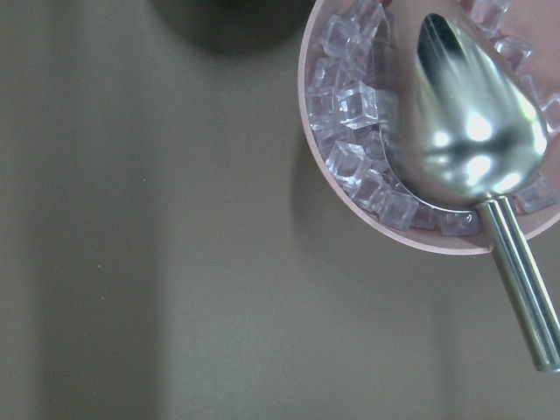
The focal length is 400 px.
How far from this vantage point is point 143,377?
1.048 ft

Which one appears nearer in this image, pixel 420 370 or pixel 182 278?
pixel 182 278

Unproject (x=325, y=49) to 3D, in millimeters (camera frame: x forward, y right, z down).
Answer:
(266, 29, -105)

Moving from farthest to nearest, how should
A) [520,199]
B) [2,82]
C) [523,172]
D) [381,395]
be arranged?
[381,395] > [2,82] > [520,199] > [523,172]

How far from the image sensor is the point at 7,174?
0.306 m

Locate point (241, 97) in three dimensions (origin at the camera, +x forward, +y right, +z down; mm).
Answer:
(321, -31, -88)

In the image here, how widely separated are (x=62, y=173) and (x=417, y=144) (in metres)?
0.259

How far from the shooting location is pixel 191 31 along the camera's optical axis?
12.45 inches

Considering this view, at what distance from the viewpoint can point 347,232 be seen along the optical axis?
0.333 m

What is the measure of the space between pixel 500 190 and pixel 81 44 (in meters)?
0.311

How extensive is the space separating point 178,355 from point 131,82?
0.217 metres

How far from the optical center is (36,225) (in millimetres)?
309

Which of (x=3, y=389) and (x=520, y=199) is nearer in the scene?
(x=520, y=199)

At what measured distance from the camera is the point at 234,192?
323 millimetres

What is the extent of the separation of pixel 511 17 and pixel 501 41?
0.070 feet

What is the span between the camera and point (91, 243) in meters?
0.313

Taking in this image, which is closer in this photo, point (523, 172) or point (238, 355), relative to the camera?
point (523, 172)

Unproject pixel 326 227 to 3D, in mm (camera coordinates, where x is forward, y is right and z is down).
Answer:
(331, 37, 16)

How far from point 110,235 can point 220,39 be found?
0.576 ft

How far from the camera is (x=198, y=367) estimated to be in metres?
0.323

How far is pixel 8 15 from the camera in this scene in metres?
0.303

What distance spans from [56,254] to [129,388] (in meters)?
0.120

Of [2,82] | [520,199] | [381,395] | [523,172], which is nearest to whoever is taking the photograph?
[523,172]
